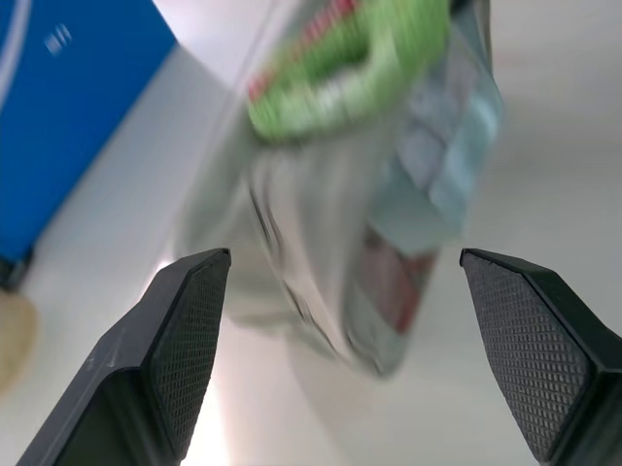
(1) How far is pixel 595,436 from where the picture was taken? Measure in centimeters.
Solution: 6
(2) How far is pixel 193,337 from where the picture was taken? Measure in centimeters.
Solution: 7
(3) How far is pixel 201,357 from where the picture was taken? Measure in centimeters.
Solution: 8
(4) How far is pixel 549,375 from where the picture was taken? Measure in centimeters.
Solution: 7
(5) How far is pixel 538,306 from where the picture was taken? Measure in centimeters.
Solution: 7
